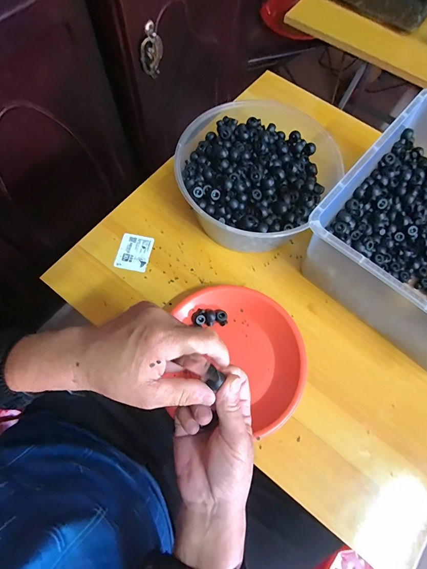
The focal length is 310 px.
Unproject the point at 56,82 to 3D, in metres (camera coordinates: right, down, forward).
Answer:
(-0.251, -0.322, 0.491)

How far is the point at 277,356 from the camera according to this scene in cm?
41.5

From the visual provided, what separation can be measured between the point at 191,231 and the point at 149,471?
352mm

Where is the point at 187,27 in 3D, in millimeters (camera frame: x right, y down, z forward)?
(-47, -460, 552)

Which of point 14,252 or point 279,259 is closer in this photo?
point 279,259

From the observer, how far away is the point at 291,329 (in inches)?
16.19

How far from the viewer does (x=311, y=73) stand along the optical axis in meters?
1.232

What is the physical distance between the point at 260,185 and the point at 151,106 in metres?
0.349

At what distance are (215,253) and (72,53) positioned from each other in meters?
0.379

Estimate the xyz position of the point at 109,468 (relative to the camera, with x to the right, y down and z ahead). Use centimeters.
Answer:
(-12.3, 21.8, 36.5)

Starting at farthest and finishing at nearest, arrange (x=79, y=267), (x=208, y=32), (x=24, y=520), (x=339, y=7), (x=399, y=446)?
1. (x=339, y=7)
2. (x=208, y=32)
3. (x=79, y=267)
4. (x=399, y=446)
5. (x=24, y=520)

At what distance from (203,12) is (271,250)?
0.457 metres

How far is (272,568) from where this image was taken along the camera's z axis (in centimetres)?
41.7

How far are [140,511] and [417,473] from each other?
33.2 centimetres

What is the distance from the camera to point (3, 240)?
69.1 cm

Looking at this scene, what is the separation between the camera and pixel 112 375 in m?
0.260

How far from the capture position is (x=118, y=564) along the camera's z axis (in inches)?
10.69

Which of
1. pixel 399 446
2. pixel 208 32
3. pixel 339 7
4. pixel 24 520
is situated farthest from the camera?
pixel 339 7

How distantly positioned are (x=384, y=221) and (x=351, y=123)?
0.246 meters

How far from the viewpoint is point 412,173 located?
44.2cm

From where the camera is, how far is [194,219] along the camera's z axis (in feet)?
1.610

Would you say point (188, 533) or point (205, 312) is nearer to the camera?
point (188, 533)

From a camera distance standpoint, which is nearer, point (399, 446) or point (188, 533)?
point (188, 533)
